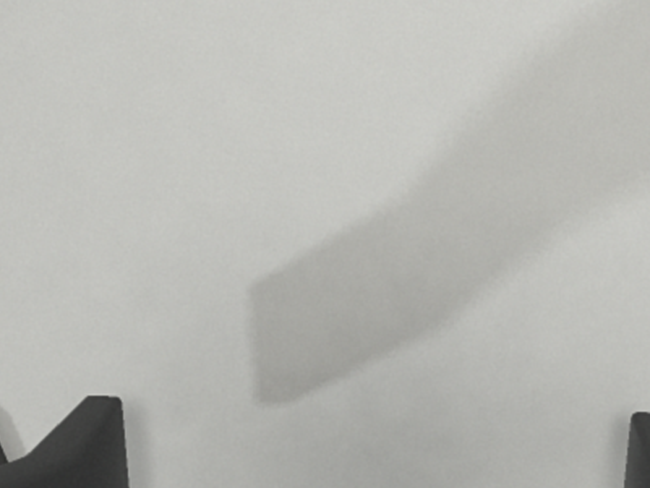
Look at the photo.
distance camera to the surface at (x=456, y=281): 6.6 inches.
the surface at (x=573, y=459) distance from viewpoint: 6.9 inches.
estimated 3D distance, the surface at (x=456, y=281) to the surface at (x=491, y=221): 0.5 inches.
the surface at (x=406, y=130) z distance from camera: 6.3 inches.
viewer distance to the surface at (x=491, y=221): 6.4 inches.
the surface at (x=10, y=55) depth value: 6.6 inches.
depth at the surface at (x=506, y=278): 6.5 inches.
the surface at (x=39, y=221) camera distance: 6.9 inches.
